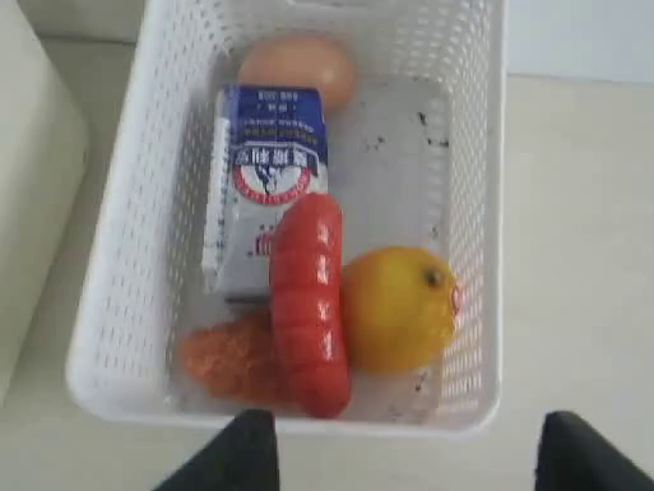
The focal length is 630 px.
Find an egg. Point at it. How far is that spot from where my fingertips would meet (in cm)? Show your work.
Where the fingertips would meet: pixel (413, 457), depth ≈ 12.0 cm
Egg: pixel (296, 66), depth ≈ 30.1 cm
Ahead = object depth - fingertip depth = 30.1 - 12.0 = 18.1 cm
Right of the fingertips ≈ -5.4 cm
Down from the fingertips ≈ -13.6 cm
Distance = √(ahead² + right² + down²) = √(18.1² + (-5.4)² + (-13.6)²) = 23.3 cm
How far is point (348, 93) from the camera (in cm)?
32.0
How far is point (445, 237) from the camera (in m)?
0.319
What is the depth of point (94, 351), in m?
0.216
